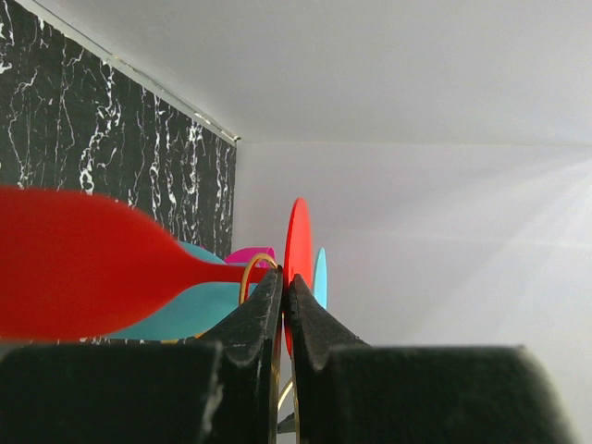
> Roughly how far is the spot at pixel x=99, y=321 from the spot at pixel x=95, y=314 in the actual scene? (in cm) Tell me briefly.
roughly 0.3 centimetres
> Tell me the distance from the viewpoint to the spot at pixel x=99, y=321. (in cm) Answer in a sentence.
Its depth is about 15.3 centimetres.
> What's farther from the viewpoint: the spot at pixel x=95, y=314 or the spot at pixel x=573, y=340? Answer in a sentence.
I'd go with the spot at pixel x=573, y=340.
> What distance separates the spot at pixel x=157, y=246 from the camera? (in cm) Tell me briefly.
16.3 centimetres from the camera.
